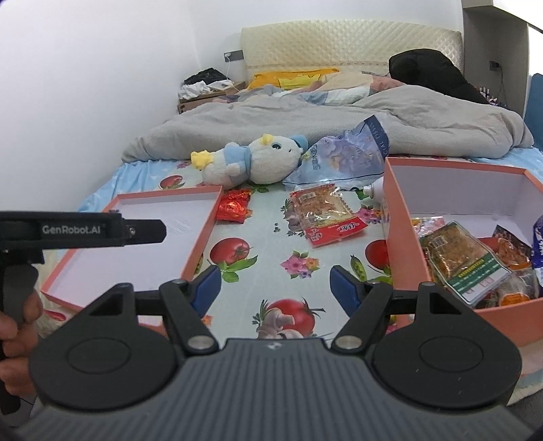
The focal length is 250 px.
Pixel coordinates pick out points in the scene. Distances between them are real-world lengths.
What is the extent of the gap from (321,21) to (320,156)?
1.647 m

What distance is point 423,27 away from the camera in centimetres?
130.4

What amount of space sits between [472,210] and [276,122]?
59.4cm

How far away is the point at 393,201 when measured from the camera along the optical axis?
0.333m

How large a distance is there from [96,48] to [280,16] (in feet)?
4.647

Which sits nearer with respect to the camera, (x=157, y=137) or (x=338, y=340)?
(x=338, y=340)

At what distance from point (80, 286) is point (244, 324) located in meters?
0.336

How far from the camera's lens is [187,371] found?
0.045 meters

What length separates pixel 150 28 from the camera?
124.6cm

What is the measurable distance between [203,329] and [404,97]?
984mm

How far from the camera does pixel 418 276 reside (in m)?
0.207

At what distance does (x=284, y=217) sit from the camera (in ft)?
1.580

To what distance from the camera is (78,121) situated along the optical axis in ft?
2.960

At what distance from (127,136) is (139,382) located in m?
1.585

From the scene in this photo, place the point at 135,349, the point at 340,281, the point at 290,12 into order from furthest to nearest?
the point at 290,12 > the point at 340,281 > the point at 135,349

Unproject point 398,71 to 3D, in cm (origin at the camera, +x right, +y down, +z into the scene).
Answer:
(66.2, -74.6, 109.0)

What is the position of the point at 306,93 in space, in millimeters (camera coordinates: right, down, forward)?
(135, -513, 1026)

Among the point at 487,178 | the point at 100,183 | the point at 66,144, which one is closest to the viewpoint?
the point at 487,178

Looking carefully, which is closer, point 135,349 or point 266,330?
point 135,349

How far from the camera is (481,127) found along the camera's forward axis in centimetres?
58.0

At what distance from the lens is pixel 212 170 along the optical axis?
1.753 ft

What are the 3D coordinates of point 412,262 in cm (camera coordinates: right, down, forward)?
(14.4, 5.5, 23.4)
